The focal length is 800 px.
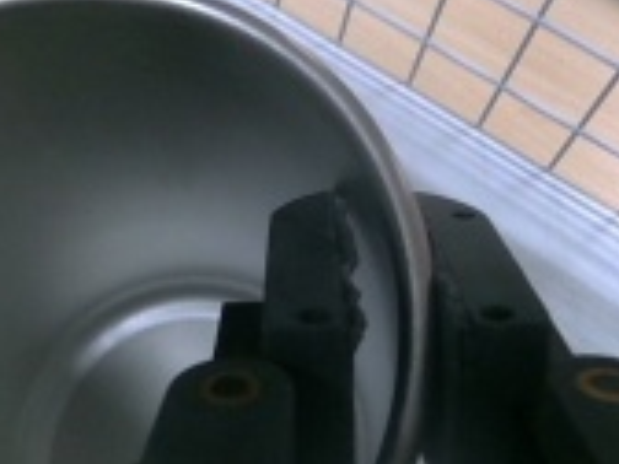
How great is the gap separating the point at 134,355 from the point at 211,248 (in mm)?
30

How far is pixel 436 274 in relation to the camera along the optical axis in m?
0.090

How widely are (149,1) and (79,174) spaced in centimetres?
5.2

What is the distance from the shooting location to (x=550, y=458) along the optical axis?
7.0 cm

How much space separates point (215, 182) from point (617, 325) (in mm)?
121

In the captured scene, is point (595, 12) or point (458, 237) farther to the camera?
point (595, 12)

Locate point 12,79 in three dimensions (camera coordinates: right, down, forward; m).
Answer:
(-0.051, -0.027, 0.138)

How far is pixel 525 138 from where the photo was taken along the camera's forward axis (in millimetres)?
254

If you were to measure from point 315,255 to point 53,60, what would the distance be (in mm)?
70

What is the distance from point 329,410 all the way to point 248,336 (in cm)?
1.4

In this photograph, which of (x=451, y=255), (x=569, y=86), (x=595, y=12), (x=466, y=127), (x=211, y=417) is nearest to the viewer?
(x=211, y=417)

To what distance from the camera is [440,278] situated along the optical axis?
0.089 m

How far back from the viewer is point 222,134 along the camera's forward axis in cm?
15.2

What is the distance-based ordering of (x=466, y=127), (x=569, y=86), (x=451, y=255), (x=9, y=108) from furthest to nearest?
(x=569, y=86), (x=466, y=127), (x=9, y=108), (x=451, y=255)

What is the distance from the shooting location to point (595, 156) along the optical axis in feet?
0.848

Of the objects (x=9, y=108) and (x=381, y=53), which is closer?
(x=9, y=108)

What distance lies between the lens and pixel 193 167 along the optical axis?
6.41 inches

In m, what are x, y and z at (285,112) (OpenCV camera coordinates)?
(-0.004, -0.020, 0.131)

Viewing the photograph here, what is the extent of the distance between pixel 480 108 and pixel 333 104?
6.14 inches

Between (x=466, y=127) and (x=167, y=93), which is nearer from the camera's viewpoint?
(x=167, y=93)

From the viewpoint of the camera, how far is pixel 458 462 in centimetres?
8.0

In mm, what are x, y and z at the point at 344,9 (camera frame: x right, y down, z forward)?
(12, -75, 269)

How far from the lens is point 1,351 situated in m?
0.172
